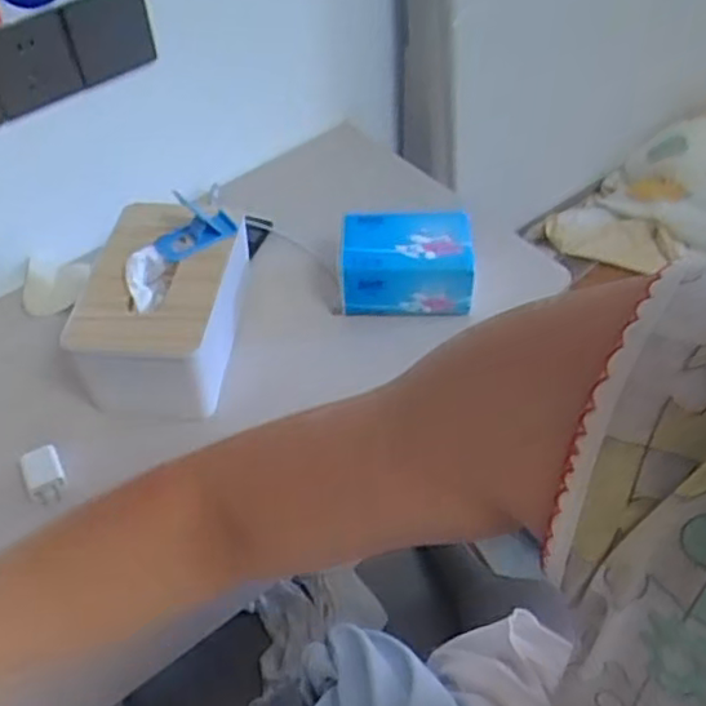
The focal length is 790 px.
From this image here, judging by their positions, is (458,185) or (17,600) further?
(458,185)

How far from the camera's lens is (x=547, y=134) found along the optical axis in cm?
132.5

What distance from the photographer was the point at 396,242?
0.82 metres

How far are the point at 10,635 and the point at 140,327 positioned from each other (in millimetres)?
379

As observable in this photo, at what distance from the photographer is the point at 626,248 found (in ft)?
4.33

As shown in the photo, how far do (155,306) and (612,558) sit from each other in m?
0.57

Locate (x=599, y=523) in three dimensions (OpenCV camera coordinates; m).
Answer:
(0.079, 0.055, 0.256)

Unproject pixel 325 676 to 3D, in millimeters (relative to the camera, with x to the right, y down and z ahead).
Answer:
(-19, 229, 561)

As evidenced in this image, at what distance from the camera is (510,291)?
1053mm

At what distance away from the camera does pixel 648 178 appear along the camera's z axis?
1.36m

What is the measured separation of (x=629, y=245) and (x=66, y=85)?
3.004 ft

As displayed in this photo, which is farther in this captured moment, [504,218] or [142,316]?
[504,218]

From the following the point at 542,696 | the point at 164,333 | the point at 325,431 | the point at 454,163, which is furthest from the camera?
the point at 454,163

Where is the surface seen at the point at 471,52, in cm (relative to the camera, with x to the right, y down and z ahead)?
(16.3, -41.2, 109.1)

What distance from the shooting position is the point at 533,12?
1.14 meters

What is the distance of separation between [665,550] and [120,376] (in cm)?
57.3

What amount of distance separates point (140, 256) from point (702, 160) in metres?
1.00

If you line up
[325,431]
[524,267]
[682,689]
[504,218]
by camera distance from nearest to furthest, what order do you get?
[682,689] < [325,431] < [524,267] < [504,218]

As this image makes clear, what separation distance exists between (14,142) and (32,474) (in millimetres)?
338

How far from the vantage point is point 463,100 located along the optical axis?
114.9 cm

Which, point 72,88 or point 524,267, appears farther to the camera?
point 524,267

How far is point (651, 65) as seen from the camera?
1407mm

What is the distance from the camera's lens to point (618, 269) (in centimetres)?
130.8
